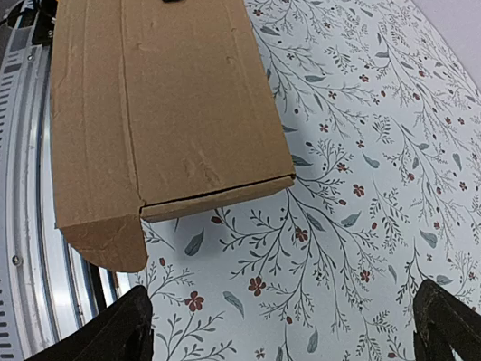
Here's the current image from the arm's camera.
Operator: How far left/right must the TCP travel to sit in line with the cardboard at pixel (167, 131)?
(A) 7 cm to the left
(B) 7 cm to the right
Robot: A
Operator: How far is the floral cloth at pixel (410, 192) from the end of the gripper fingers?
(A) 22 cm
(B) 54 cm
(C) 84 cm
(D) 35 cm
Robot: D
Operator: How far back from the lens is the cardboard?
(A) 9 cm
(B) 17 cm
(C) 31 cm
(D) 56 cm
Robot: B
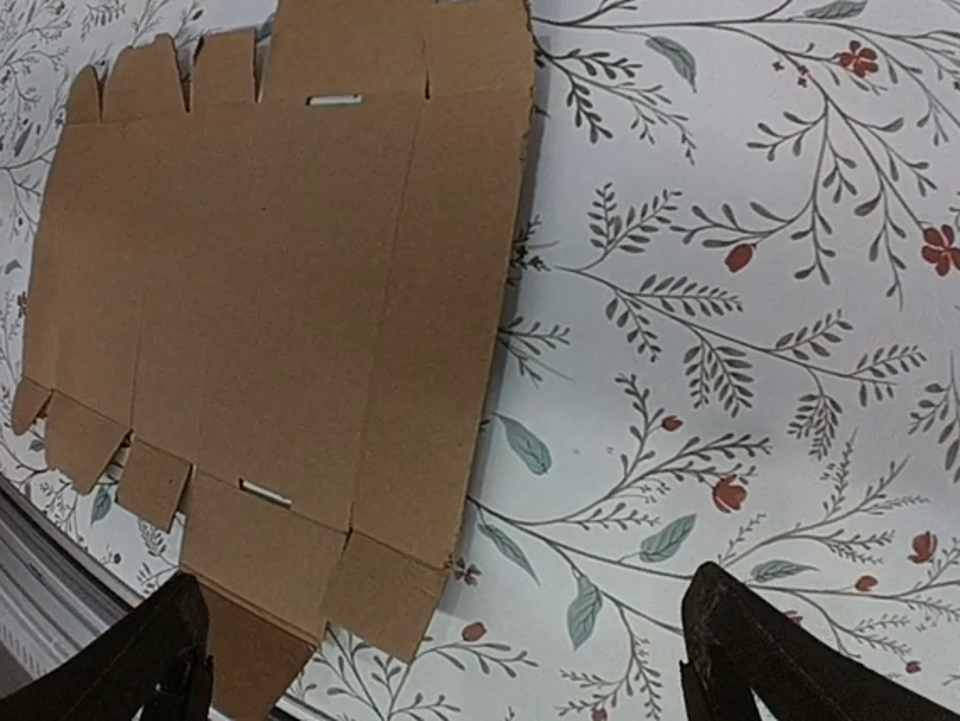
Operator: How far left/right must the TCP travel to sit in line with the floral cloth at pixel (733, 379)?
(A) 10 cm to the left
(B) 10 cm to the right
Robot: B
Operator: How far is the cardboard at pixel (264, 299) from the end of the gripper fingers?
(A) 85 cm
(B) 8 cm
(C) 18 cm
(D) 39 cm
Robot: C
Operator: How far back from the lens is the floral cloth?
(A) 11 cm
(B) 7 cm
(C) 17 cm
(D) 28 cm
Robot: C
